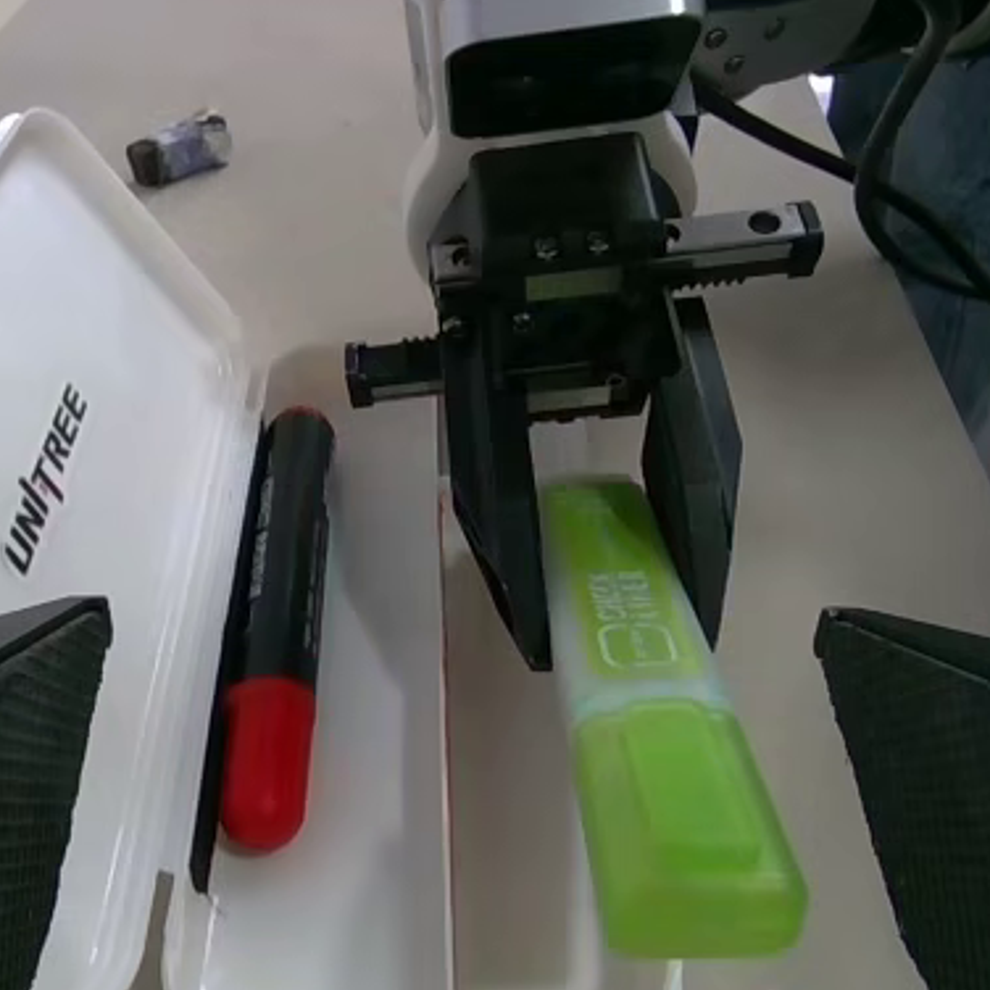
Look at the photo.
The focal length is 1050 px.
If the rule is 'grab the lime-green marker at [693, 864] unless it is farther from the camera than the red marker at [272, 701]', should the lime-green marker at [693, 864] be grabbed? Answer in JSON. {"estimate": "yes"}
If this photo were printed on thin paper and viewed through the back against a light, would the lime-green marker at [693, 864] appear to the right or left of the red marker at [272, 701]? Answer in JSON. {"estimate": "left"}
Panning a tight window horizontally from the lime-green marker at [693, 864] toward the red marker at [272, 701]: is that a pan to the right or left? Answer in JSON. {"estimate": "left"}
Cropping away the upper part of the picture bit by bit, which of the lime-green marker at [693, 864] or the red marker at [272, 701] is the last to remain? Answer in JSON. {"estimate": "the lime-green marker"}
